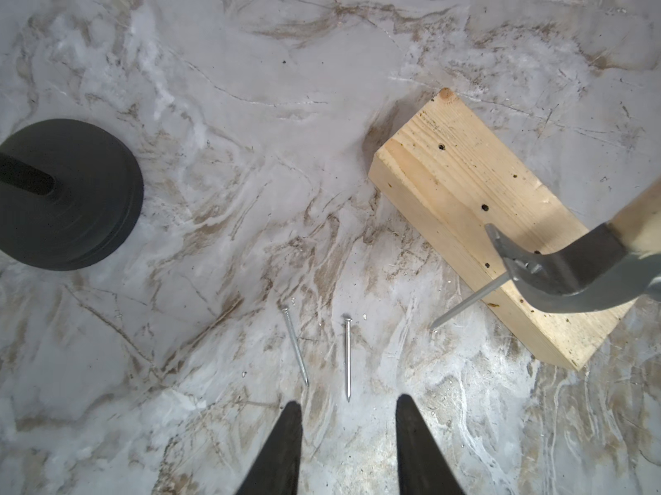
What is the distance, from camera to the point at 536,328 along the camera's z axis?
7.32 inches

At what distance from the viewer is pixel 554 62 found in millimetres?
263

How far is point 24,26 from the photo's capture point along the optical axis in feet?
0.85

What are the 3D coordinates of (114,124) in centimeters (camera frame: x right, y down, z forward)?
(-18.2, -9.7, 24.5)

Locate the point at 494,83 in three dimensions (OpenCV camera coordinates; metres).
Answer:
(0.151, -0.141, 0.258)

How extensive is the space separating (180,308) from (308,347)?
10.4 centimetres

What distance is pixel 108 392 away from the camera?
0.21 metres

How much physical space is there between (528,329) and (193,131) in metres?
0.30

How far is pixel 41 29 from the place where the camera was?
0.26 meters

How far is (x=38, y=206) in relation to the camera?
0.699ft

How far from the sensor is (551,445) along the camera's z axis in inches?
8.14

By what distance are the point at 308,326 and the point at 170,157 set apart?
0.17 metres

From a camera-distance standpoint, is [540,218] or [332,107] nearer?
[540,218]

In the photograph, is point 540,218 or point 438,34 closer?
point 540,218

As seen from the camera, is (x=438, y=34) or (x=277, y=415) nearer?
(x=277, y=415)

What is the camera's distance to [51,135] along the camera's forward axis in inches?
8.94

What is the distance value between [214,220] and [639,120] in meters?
0.39

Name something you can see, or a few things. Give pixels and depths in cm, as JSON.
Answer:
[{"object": "nail", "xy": [468, 301], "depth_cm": 19.7}]
